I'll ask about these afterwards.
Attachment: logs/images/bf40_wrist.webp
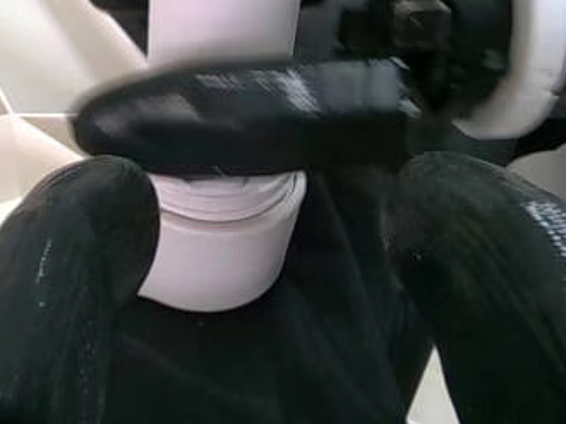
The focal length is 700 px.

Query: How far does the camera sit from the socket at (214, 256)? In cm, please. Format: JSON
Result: {"estimate_cm": 19.6}
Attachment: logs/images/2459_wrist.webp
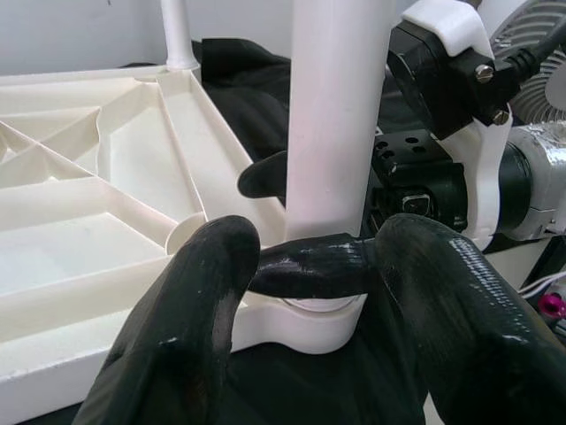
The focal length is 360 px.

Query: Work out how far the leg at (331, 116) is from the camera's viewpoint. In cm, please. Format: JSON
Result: {"estimate_cm": 14.0}
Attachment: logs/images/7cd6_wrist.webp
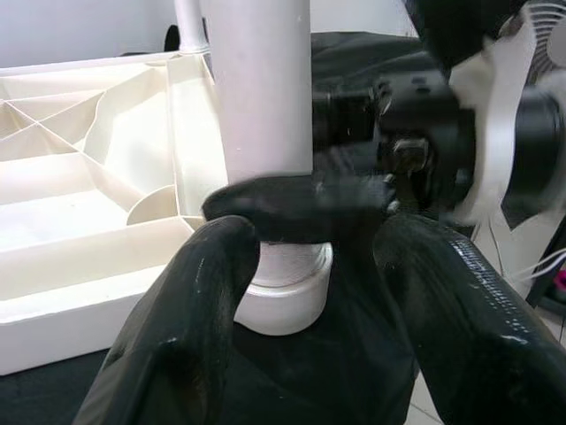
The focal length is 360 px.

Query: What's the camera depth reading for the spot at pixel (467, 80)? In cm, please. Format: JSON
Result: {"estimate_cm": 11.7}
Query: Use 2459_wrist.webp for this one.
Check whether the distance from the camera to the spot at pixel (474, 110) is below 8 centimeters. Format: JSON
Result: {"estimate": false}
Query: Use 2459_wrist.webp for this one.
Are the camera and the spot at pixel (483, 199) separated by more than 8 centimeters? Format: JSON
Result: {"estimate": true}
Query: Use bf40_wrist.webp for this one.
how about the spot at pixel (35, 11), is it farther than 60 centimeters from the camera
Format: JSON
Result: {"estimate": false}
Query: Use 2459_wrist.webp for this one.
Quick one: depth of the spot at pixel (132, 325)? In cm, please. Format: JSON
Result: {"estimate_cm": 6.3}
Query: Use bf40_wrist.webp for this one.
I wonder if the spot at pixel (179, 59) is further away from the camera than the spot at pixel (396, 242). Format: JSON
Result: {"estimate": true}
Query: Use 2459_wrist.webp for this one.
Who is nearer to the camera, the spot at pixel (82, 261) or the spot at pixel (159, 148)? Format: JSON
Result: {"estimate": "spot at pixel (82, 261)"}
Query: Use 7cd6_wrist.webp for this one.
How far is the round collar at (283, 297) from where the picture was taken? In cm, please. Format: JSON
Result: {"estimate_cm": 15.4}
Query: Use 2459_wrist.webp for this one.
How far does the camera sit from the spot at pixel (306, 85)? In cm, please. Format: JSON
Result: {"estimate_cm": 14.0}
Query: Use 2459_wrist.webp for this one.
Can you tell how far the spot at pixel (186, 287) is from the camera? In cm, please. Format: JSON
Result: {"estimate_cm": 6.5}
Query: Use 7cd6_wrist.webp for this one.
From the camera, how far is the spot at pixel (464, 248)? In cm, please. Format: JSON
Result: {"estimate_cm": 6.9}
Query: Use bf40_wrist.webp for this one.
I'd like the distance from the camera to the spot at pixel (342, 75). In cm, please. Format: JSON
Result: {"estimate_cm": 14.7}
